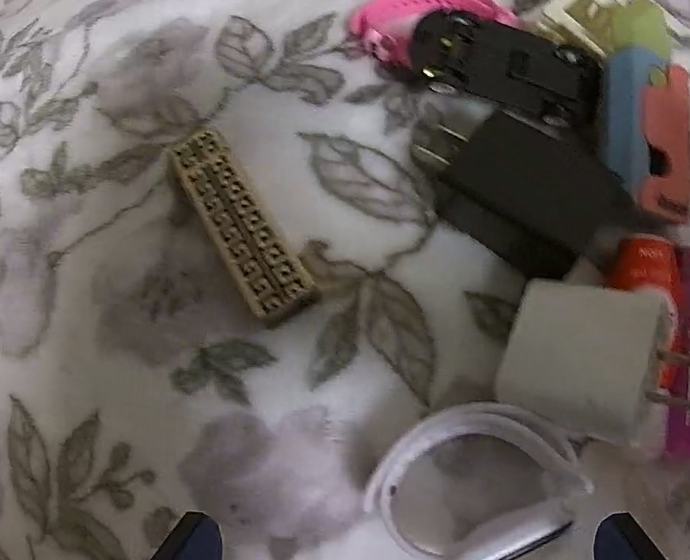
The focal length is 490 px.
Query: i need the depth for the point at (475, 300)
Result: approximately 0.160 meters
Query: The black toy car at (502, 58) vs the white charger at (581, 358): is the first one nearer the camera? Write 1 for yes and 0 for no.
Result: 0
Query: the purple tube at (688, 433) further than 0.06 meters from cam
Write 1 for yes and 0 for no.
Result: 1
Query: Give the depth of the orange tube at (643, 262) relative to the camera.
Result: approximately 0.141 meters
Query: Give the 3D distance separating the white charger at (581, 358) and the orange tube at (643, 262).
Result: approximately 0.051 meters
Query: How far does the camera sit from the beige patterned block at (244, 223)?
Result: approximately 0.160 meters
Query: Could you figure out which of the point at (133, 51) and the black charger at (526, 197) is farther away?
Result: the point at (133, 51)
